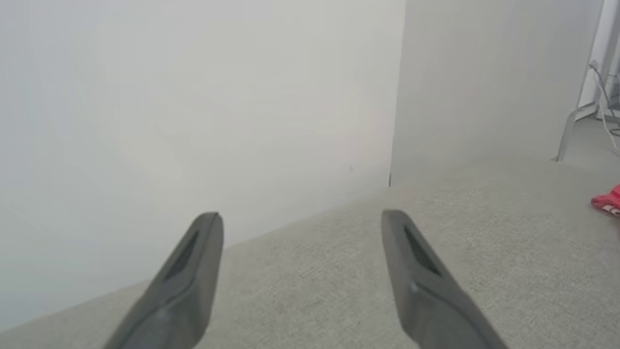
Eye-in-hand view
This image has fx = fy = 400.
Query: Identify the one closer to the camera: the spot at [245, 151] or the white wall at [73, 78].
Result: the white wall at [73, 78]
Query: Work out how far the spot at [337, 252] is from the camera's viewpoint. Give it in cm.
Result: 32.2 cm
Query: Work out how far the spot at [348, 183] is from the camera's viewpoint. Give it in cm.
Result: 64.0 cm
